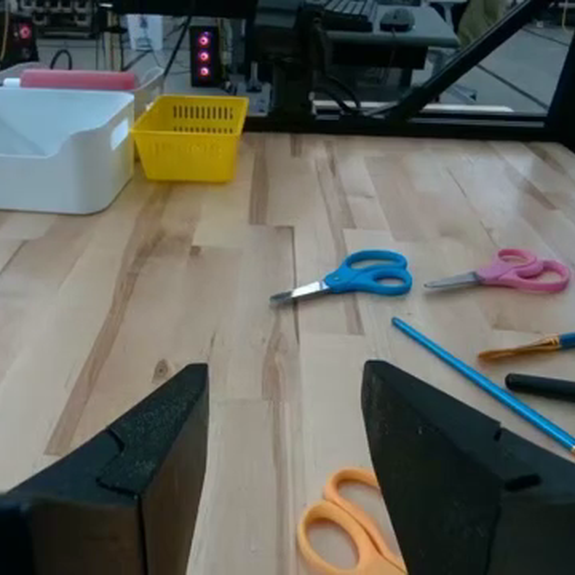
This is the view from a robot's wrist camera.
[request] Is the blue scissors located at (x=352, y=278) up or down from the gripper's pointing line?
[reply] down
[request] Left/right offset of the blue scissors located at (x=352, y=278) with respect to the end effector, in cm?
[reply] 7 centimeters right
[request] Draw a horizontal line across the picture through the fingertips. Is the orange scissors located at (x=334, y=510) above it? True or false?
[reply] false
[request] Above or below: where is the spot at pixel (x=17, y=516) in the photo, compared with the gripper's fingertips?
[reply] below
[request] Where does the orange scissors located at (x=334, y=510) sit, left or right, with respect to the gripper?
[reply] right
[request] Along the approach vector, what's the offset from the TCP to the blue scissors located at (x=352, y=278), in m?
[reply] approx. 0.28 meters
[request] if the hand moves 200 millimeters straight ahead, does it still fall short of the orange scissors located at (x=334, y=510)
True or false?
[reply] false
